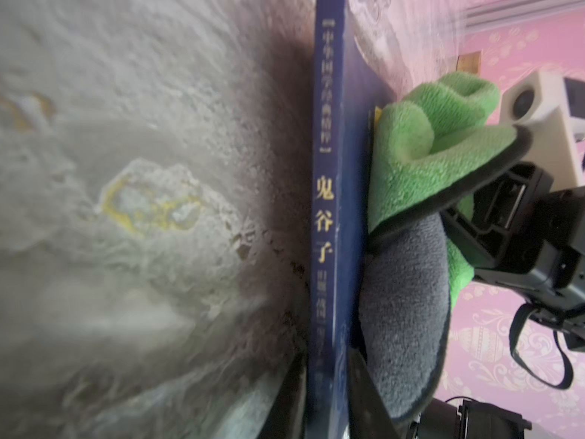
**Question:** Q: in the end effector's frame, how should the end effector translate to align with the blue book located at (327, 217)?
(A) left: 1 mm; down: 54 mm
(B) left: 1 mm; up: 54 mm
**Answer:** B

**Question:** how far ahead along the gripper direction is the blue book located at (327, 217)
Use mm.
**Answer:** 6 mm

